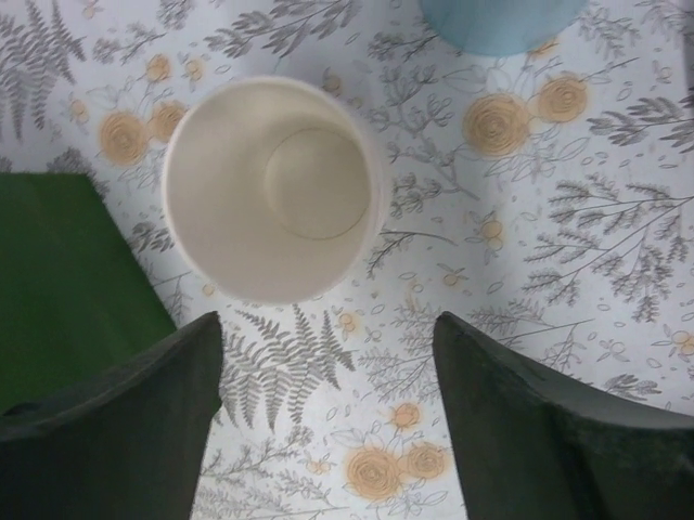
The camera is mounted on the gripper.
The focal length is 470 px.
<question>Align with the blue cup seen at (492, 27): left or right?</question>
<answer>Right.</answer>
<question>From the tips of the fingers, how far forward along the approach axis is the blue cup seen at (492, 27)?</question>
<answer>Approx. 178 mm.</answer>
